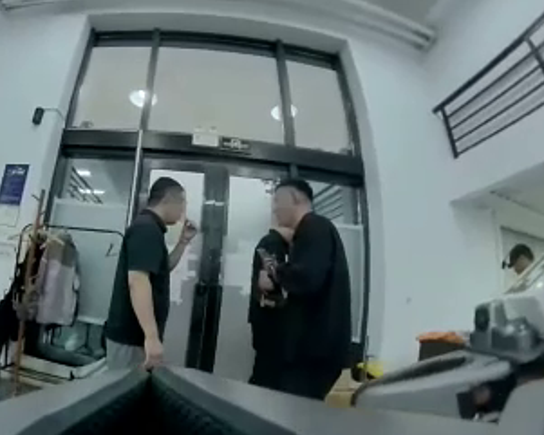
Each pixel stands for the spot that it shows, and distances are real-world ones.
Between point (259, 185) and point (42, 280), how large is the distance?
233.9 cm

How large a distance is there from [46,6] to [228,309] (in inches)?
186.25

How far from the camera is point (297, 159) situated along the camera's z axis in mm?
3299

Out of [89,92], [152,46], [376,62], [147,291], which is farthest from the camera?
[376,62]

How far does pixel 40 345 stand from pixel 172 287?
5.460ft

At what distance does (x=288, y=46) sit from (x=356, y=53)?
962mm

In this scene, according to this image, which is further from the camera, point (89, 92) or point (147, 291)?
point (89, 92)

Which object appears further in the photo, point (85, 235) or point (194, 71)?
point (194, 71)

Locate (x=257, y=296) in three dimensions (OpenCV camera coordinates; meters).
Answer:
(-0.083, 0.562, 1.956)

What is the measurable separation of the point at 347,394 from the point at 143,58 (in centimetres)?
419.0

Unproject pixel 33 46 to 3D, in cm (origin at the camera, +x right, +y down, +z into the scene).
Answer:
(-268.7, -233.9, 224.6)

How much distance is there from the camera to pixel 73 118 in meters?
2.52

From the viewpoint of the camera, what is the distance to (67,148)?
7.794 feet

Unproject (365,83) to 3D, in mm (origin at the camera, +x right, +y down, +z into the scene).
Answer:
(1319, -1719, 3698)

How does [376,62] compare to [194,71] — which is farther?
[376,62]

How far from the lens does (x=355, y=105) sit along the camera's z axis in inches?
149.98

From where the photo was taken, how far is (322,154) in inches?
136.37

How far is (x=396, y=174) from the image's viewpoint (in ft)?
11.25

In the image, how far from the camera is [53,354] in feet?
6.36

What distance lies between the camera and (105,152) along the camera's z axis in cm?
254.1

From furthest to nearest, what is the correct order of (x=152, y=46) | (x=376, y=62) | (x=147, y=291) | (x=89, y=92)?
1. (x=376, y=62)
2. (x=152, y=46)
3. (x=89, y=92)
4. (x=147, y=291)

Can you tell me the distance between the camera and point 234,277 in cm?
268.1

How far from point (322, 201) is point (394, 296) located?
1.31 m
